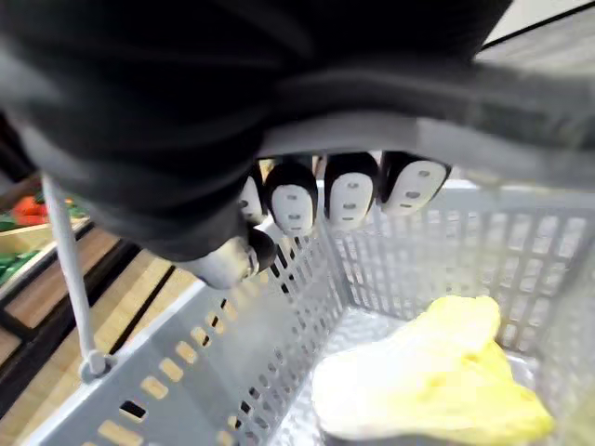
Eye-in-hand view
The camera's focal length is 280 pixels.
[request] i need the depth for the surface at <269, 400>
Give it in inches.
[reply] Approximately 10.9 in.
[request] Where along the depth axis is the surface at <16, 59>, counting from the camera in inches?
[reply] Approximately 1.6 in.
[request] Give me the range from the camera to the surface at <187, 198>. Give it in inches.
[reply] Approximately 2.5 in.
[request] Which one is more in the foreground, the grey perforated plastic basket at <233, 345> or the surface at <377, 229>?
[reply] The grey perforated plastic basket at <233, 345>.
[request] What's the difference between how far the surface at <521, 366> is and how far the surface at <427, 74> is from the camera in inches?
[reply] Approximately 8.1 in.
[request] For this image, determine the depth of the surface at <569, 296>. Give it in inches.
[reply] Approximately 8.0 in.
